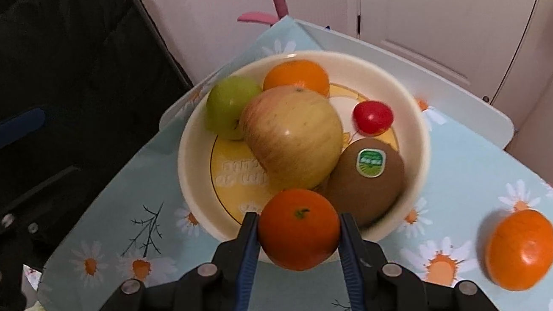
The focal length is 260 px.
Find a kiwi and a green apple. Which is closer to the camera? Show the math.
Kiwi: pixel (365, 183), depth ≈ 15.8 cm
Green apple: pixel (229, 96), depth ≈ 19.8 cm
Comparison: 15.8 < 19.8
Closer to the camera: kiwi
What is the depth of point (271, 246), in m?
0.10
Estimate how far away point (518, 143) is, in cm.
84.8
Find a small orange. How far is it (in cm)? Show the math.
Location: (304, 73)
Endpoints: (268, 73), (328, 79)
Span in the image = √((328 − 268)² + (79 − 73)²) = 60 px
Physical span ≈ 5.3 cm
Distance = focal length × physical span / span in the image = 260 × 5.3 / 60 = 23.0 cm
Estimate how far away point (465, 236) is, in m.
0.17
